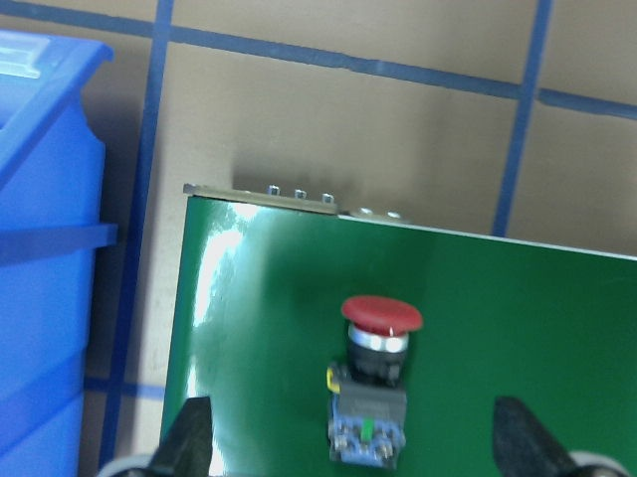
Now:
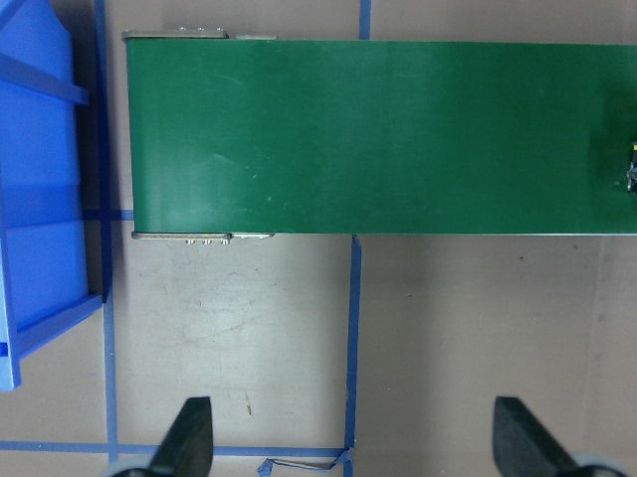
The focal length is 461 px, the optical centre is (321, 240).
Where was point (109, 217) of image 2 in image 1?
[121, 390]
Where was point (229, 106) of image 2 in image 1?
[325, 309]
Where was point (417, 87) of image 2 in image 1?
[600, 317]
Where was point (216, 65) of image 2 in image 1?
[316, 248]
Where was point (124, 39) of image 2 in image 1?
[188, 194]
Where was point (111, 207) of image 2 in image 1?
[125, 378]
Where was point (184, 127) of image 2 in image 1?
[255, 330]
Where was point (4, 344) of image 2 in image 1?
out of view
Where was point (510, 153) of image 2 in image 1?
out of view
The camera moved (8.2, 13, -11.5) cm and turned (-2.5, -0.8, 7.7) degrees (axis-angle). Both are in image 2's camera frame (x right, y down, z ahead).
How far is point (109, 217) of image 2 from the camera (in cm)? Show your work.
Same point in image 1: (121, 390)
Lens distortion: small
Corrected for the turn = (121, 390) rotated by (2.5, 0.8, -7.7) degrees = (151, 392)
Shift in y = 392 − 217 = 175 px
Pixels from centre = 392 − 240 = 152 px
Depth = (focal length × move down − pixels from centre × move ahead) ÷ shift = (461 × 13 − 152 × (-11.5)) ÷ 175 = (5993 − (-1748)) ÷ 175 = 7741 ÷ 175 = 44.2 cm
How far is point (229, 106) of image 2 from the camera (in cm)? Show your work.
Same point in image 1: (325, 309)
Lens distortion: small
Corrected for the turn = (325, 309) rotated by (2.5, 0.8, -7.7) degrees = (339, 287)
Shift in y = 287 − 106 = 181 px
Pixels from centre = 287 − 240 = 47 px
Depth = (focal length × move down − pixels from centre × move ahead) ÷ shift = (461 × 13 − 47 × (-11.5)) ÷ 181 = (5993 − (-540.5)) ÷ 181 = 6533.5 ÷ 181 = 36.1 cm
